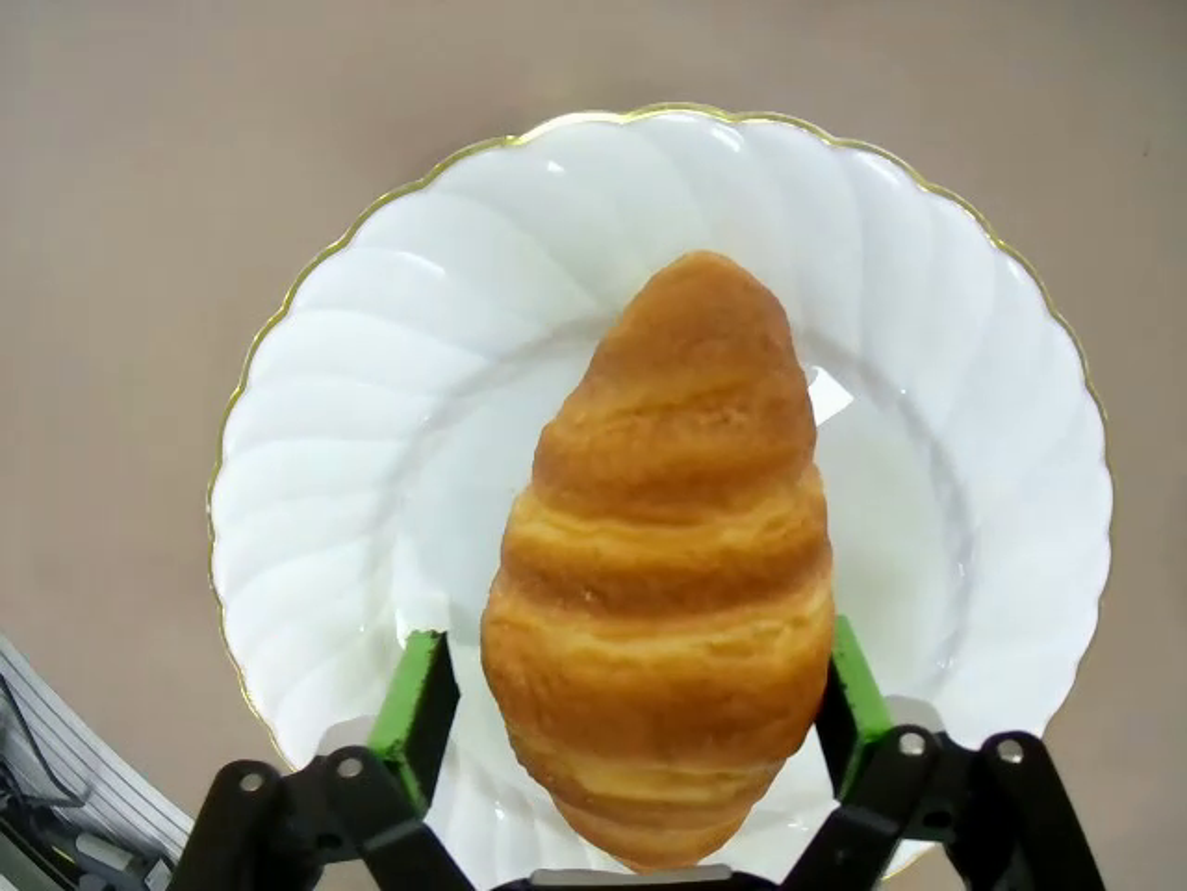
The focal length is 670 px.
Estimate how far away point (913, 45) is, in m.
0.112
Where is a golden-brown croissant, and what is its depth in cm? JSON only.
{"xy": [661, 557], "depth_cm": 10.4}
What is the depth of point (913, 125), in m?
0.118
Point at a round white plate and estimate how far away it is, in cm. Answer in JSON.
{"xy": [370, 370], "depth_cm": 13.0}
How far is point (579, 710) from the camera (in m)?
0.108
